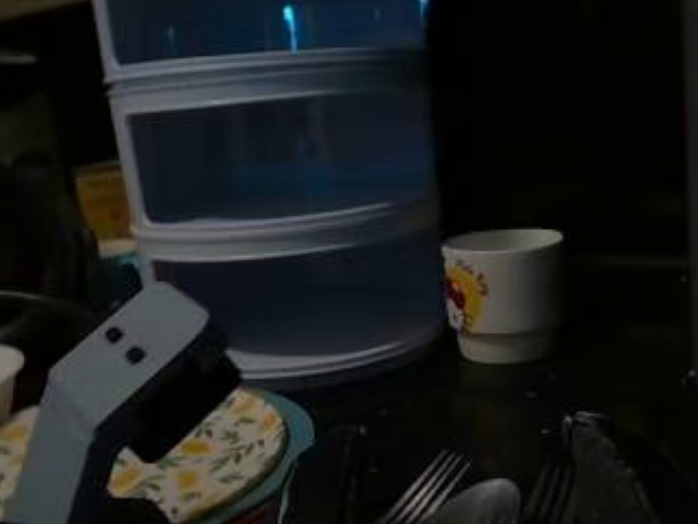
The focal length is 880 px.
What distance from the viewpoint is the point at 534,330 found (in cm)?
59.2

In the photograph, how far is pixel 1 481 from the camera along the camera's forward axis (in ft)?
1.43

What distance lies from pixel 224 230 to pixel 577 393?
0.26 m

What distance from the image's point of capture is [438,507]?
0.39m

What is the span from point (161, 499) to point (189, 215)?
27.6 cm

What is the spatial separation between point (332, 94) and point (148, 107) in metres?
0.12

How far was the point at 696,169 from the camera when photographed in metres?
0.47

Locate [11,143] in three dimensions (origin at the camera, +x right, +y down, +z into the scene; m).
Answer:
(-0.305, -0.107, 0.826)

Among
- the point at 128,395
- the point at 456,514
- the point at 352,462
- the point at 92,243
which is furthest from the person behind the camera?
the point at 92,243

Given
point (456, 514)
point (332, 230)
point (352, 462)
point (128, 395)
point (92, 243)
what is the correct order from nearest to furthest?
point (352, 462) < point (128, 395) < point (456, 514) < point (332, 230) < point (92, 243)

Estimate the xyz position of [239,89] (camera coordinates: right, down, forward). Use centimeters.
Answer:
(-6.9, -10.8, 56.8)

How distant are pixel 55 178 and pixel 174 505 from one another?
1.734ft

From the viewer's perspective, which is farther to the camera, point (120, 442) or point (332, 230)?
point (332, 230)

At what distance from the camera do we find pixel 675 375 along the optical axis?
54.7cm

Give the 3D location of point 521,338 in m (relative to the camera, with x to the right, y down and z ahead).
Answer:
(0.117, 0.051, 0.593)

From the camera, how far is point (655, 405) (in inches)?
19.94

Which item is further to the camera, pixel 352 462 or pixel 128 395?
pixel 128 395

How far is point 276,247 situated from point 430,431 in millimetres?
176

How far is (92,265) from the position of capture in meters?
0.71

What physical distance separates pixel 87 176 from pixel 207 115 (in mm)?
265

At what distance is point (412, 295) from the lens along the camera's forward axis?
0.65 metres

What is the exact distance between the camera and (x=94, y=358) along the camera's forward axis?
24.0 centimetres
